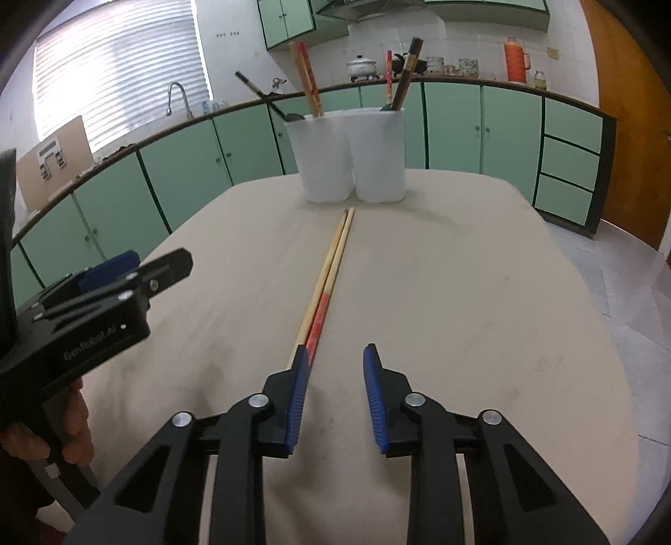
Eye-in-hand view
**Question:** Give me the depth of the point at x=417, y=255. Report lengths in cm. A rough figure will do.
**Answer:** ~23 centimetres

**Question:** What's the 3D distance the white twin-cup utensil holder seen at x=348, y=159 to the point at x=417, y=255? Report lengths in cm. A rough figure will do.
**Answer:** ~17 centimetres

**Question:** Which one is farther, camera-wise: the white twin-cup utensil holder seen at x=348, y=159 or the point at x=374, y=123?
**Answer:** The white twin-cup utensil holder seen at x=348, y=159

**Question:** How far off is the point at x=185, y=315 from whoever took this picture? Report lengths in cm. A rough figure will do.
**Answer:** ~21 centimetres

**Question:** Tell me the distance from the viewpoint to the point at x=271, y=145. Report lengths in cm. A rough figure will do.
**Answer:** ~159 centimetres

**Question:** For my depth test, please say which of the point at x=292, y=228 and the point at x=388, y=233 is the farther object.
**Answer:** The point at x=292, y=228

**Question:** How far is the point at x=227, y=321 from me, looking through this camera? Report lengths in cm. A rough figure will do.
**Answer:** ~20 centimetres

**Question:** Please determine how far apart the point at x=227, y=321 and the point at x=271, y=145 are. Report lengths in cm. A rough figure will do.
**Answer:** ~176 centimetres

